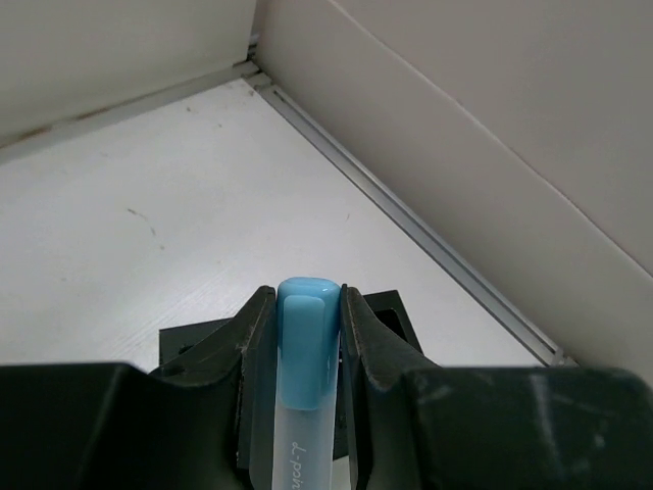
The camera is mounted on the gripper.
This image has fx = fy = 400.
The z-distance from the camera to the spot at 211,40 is 56 cm.
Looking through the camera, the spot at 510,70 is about 44 cm away.
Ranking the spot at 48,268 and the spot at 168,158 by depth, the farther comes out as the spot at 168,158.
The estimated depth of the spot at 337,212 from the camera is 53 cm.
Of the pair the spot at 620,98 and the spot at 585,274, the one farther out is the spot at 585,274.
